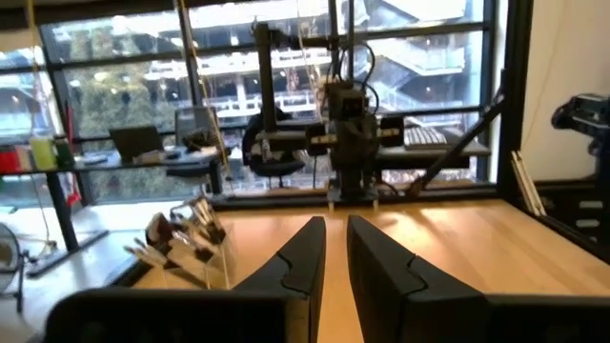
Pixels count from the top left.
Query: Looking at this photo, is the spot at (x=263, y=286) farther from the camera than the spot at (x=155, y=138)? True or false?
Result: False
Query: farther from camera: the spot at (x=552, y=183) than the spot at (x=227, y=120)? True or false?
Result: False
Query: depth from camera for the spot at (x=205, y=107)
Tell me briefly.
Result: About 3.13 m from the camera.
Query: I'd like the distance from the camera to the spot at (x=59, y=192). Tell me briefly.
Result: It's 2.54 m away.
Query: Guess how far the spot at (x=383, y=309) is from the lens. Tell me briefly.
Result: I'd say 0.06 m.
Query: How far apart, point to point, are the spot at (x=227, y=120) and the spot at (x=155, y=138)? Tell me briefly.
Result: Roughly 1.27 m in a straight line.
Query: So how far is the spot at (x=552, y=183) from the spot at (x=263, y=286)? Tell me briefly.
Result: Estimated: 0.86 m.
